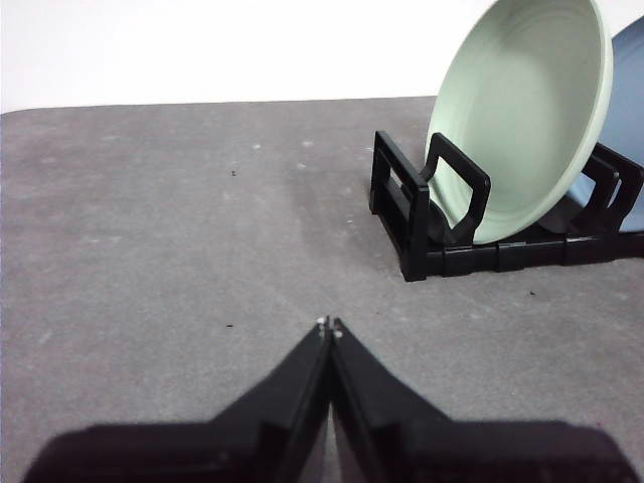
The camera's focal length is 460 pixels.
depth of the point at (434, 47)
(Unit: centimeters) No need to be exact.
74

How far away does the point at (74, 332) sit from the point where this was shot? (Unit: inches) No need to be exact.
11

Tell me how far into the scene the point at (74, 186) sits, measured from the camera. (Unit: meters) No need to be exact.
0.45

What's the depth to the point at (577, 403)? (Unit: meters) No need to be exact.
0.25

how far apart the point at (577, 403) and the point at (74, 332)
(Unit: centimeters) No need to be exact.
30

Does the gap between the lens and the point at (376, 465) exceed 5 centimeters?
Yes.

